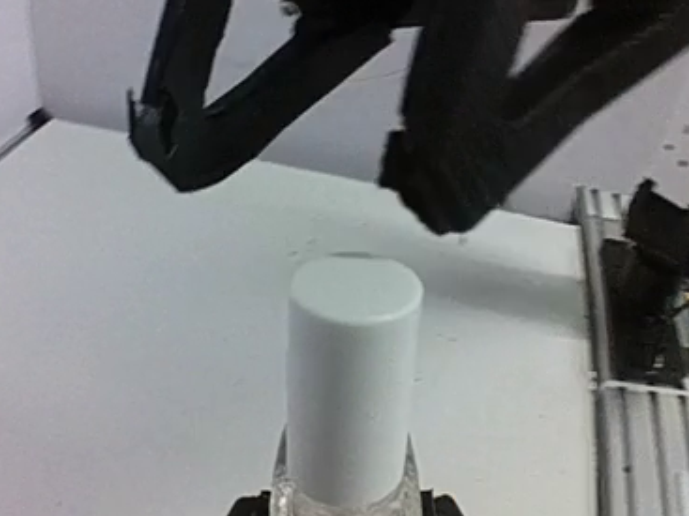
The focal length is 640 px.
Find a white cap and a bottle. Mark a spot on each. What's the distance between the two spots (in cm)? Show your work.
White cap: at (355, 304), depth ≈ 6.9 cm
Bottle: at (348, 486), depth ≈ 7.6 cm
Gap across the image ≈ 2.5 cm
Depth gap = 7.6 - 6.9 = 0.7 cm
Straight-line distance = √(gap across the image² + depth gap²) = √(2.5² + 0.7²) = 2.6 cm
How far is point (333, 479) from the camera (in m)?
0.075
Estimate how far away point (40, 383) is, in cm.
46.4
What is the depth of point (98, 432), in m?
0.435
